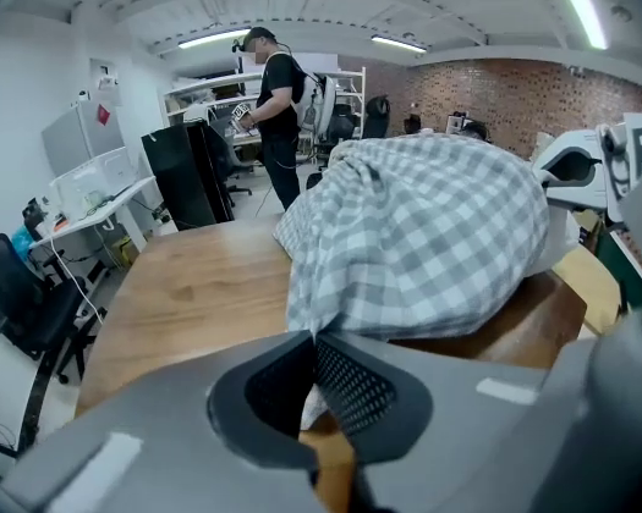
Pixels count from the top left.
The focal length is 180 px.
distance camera the surface at column 243, row 128 992 mm
Please tell me the depth of the surface at column 292, row 164 as seen from the camera. 1202 mm
Range to the surface at column 278, row 82? 823 mm
I need to know: is the surface at column 226, row 153 over 3900 mm from the camera? True or false? false
Distance to the surface at column 231, row 160 exceeds distance to the surface at column 162, row 136 by how much? 1002 mm
Distance between the surface at column 278, row 82 and the surface at column 226, row 153 please 1263 mm
distance from camera to the surface at column 287, row 141? 1101 mm
